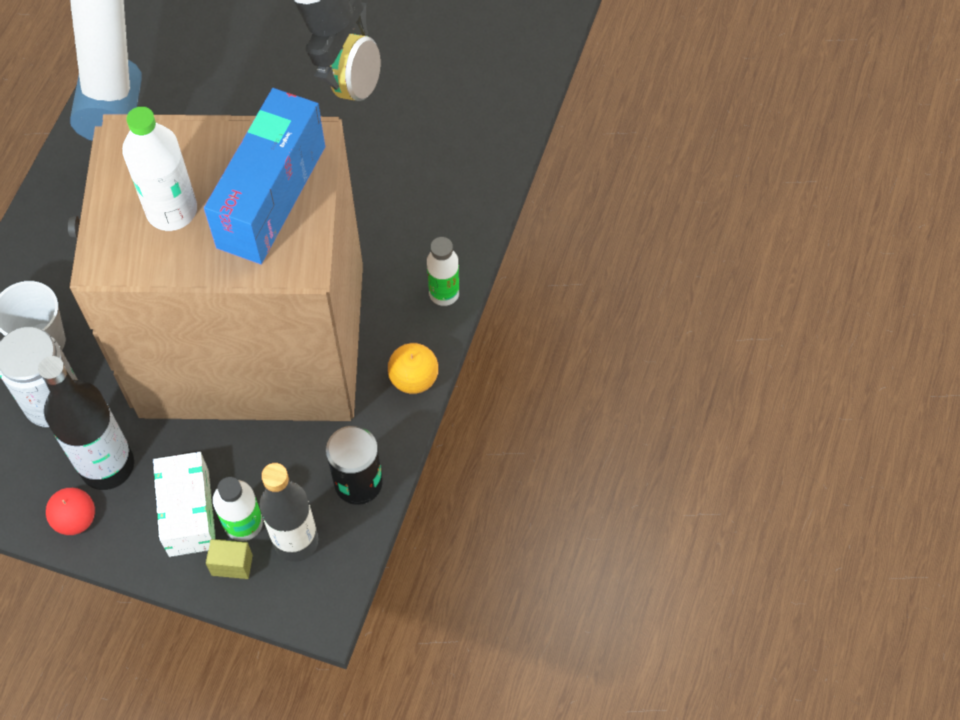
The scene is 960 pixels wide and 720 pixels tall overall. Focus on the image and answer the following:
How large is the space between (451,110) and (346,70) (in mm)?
384

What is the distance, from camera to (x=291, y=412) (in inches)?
83.23

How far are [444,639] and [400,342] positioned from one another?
2.296 feet

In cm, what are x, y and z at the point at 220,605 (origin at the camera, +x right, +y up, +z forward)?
(-34.0, -32.2, 201.9)

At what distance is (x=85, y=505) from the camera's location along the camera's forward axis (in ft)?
6.67

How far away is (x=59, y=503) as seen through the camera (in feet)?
6.64

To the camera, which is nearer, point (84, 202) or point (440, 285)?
point (84, 202)

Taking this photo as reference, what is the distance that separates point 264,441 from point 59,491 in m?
0.28

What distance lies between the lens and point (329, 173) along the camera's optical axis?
1.89 m

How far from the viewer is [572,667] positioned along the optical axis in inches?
104.11

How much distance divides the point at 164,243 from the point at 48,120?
4.769ft

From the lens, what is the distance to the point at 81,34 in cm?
196.9

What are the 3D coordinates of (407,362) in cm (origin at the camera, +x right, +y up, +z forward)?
(-9.9, -0.3, 210.5)

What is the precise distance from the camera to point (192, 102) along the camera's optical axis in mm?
2379

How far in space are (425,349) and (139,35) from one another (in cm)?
75.0

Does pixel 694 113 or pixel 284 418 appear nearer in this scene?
pixel 284 418

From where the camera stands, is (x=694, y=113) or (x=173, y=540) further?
(x=694, y=113)

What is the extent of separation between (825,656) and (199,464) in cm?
120.4

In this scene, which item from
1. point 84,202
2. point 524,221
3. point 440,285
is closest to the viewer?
point 84,202

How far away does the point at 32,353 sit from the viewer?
2.02 metres

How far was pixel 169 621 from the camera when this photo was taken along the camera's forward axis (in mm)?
2685

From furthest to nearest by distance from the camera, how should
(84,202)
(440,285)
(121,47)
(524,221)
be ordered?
(524,221)
(440,285)
(121,47)
(84,202)

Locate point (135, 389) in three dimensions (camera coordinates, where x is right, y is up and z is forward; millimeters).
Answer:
(-460, -39, 2056)
